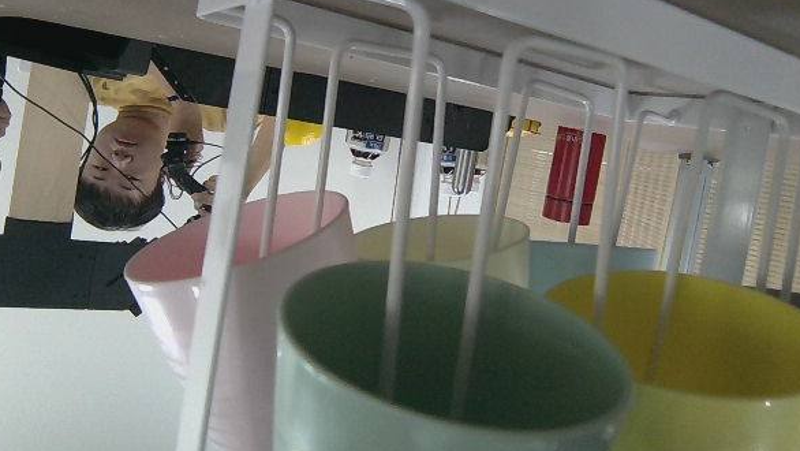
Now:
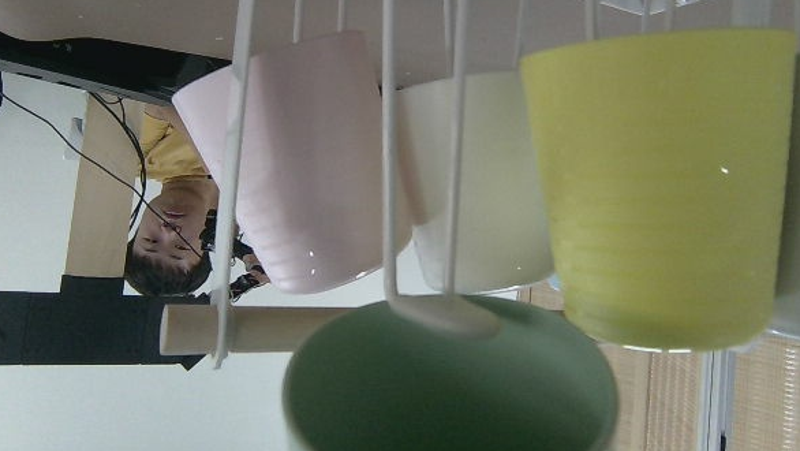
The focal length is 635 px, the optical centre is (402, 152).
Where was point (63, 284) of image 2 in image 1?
[7, 227]
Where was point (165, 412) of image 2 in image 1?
[120, 327]
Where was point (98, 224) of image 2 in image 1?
[45, 168]
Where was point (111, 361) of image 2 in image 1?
[56, 305]
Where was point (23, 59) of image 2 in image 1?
out of view
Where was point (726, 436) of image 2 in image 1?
hidden
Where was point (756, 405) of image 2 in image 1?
hidden
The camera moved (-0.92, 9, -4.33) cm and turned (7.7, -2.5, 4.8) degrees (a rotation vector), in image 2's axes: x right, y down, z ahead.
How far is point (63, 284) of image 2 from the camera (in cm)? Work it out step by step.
In image 1: (7, 227)
Lens distortion: small
Without the rotation = (7, 227) rotated by (-7.7, 2.5, -4.8) degrees = (45, 344)
Shift in y = 344 - 284 = 60 px
Pixels from centre = 344 - 152 = 192 px
Depth = (focal length * move down - pixels from centre * move ahead) / shift = (635 * 9 - 192 * (-4.33)) / 60 = (5715 - (-831.36)) / 60 = 6546.36 / 60 = 109.1 cm
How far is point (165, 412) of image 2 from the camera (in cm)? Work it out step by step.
In image 1: (120, 327)
Lens distortion: small
Without the rotation = (120, 327) rotated by (-7.7, 2.5, -4.8) degrees = (159, 442)
Shift in y = 442 - 412 = 30 px
Pixels from centre = 442 - 152 = 290 px
Depth = (focal length * move down - pixels from centre * move ahead) / shift = (635 * 9 - 290 * (-4.33)) / 30 = (5715 - (-1255.7)) / 30 = 6970.7 / 30 = 232.4 cm
